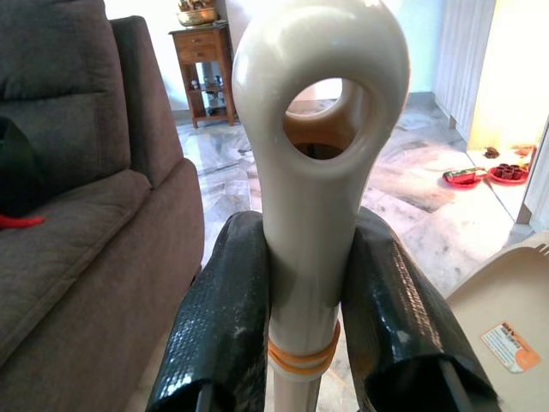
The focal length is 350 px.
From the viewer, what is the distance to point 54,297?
0.528 metres

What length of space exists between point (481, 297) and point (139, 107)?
81.8cm

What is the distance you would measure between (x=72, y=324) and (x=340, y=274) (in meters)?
0.617

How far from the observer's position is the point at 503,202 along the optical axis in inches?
54.64

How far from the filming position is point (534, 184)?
118.1 cm

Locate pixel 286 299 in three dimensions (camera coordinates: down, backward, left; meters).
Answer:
(0.023, -0.086, -0.002)

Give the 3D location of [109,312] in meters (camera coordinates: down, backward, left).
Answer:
(0.205, -0.656, 0.318)

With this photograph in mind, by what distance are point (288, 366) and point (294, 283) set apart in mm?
40

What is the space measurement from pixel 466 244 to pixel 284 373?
1.293 metres

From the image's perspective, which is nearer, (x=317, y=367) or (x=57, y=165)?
(x=317, y=367)

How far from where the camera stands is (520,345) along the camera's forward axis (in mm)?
506

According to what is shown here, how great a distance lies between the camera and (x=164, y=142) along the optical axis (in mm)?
904

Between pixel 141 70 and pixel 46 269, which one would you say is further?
pixel 141 70

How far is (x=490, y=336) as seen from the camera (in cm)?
53.2

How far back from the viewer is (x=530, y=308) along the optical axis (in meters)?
0.512

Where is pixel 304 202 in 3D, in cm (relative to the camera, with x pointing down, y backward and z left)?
(0.0, -6.6, -0.5)

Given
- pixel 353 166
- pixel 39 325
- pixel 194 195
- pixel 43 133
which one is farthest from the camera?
pixel 194 195

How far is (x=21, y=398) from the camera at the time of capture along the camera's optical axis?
1.547 ft

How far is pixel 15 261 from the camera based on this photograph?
0.532 metres

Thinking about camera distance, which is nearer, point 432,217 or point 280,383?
point 280,383

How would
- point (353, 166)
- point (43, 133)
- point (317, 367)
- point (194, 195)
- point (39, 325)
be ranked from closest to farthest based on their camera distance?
point (353, 166)
point (317, 367)
point (39, 325)
point (43, 133)
point (194, 195)

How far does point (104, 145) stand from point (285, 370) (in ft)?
2.707

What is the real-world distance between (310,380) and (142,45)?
3.030 feet
